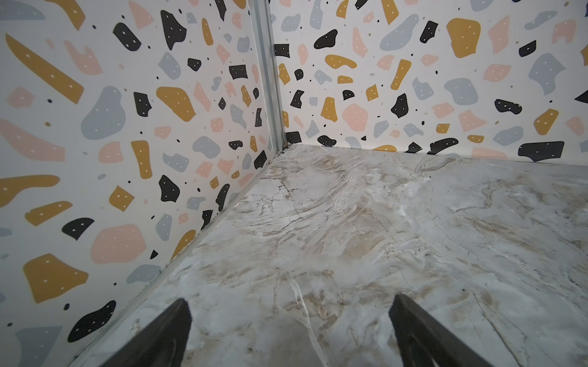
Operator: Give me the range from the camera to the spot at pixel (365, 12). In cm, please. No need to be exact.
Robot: 38 cm
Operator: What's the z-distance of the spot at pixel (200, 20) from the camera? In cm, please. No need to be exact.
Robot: 34 cm
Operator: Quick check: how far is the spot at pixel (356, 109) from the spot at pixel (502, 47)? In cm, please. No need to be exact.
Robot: 24 cm
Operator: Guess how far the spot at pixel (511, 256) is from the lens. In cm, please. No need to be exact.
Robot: 23 cm
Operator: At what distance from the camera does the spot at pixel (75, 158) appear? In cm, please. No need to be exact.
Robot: 23 cm
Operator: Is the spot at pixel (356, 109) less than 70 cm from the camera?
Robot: Yes
